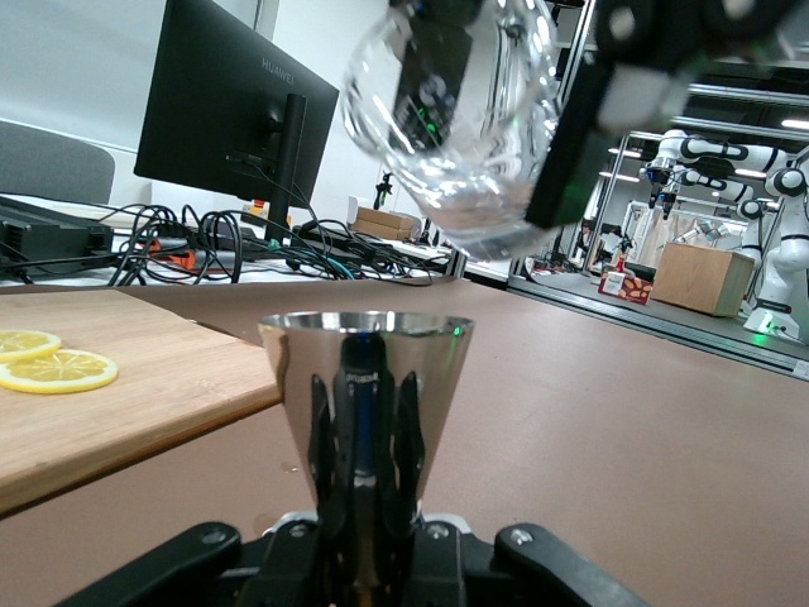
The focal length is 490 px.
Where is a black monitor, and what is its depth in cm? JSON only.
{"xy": [237, 123], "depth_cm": 97.3}
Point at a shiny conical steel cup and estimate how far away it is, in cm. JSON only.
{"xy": [367, 378], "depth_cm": 8.5}
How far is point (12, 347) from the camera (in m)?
0.290
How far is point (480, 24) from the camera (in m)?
0.240
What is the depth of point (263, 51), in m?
0.982
